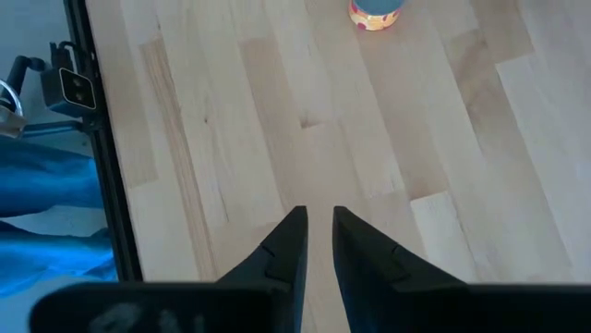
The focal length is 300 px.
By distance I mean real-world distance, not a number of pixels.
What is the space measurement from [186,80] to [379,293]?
373 mm

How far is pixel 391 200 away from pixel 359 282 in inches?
10.71

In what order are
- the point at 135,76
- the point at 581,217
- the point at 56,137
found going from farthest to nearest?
the point at 56,137 > the point at 135,76 > the point at 581,217

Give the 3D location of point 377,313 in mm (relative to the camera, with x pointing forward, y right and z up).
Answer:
(72, 20, -36)

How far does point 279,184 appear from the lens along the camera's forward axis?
1.161ft

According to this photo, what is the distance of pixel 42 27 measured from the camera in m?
1.35

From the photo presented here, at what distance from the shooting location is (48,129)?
1.21 meters

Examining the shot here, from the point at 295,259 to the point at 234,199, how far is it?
304 mm

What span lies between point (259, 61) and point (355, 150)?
0.530 feet

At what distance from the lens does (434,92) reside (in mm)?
346

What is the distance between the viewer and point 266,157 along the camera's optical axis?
35.9 centimetres

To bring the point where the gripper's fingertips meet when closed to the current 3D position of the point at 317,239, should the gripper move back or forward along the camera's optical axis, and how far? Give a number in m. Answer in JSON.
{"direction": "forward", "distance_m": 0.234}

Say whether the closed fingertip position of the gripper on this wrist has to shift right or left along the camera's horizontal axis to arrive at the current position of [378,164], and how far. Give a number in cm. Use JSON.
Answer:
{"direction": "right", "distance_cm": 8.7}

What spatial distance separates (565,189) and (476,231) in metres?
0.10

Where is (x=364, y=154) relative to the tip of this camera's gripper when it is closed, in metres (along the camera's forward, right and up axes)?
(0.238, 0.071, 0.030)

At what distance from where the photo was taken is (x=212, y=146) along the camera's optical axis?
0.37 meters

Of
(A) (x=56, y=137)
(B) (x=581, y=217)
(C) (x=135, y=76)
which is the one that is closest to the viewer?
(B) (x=581, y=217)

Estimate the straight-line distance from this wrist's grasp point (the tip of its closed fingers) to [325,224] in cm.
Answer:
24.1

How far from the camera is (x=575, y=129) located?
1.067 ft

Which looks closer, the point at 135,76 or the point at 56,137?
the point at 135,76

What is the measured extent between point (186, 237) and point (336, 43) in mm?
298

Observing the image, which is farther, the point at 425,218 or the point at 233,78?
the point at 233,78

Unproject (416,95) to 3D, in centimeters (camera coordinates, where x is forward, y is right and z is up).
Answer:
(34.7, 14.4, 8.1)

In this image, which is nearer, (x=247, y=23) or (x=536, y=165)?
(x=536, y=165)

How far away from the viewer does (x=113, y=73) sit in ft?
1.29

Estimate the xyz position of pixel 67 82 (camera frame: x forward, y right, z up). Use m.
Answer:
(0.343, -0.262, 0.095)

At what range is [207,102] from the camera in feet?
1.23
